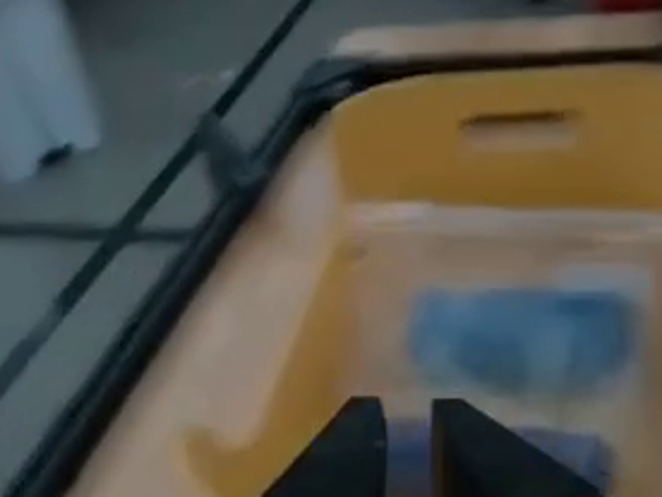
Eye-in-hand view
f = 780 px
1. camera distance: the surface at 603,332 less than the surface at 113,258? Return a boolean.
true
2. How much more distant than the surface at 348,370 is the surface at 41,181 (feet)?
The depth gap between the surface at 348,370 and the farther surface at 41,181 is 6.4 feet.
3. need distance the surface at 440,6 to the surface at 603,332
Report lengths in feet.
A straight line from the surface at 440,6 to the surface at 603,332 would be 8.2 feet long.
